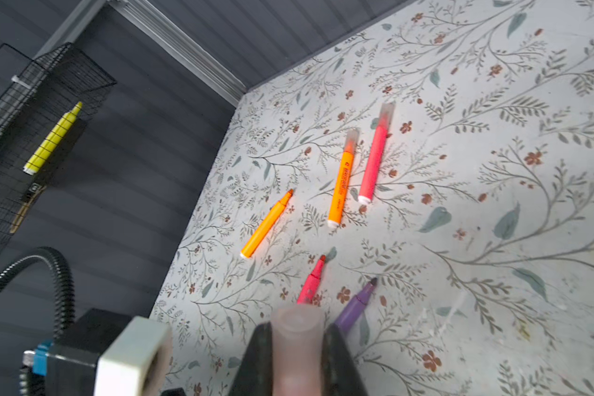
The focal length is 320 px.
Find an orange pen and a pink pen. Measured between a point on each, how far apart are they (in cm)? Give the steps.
Orange pen: at (276, 211), depth: about 47.7 cm
Pink pen: at (370, 176), depth: about 37.7 cm
Gap across the image: about 13.1 cm
Depth gap = 47.7 - 37.7 = 10.0 cm
Distance = sqrt(gap across the image^2 + depth gap^2) = sqrt(13.1^2 + 10.0^2) = 16.5 cm
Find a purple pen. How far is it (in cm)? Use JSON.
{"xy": [358, 303], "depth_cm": 30.8}
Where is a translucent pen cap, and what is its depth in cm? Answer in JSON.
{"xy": [351, 133], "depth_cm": 44.1}
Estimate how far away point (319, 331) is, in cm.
8.6
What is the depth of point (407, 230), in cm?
32.2
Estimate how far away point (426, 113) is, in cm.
37.9
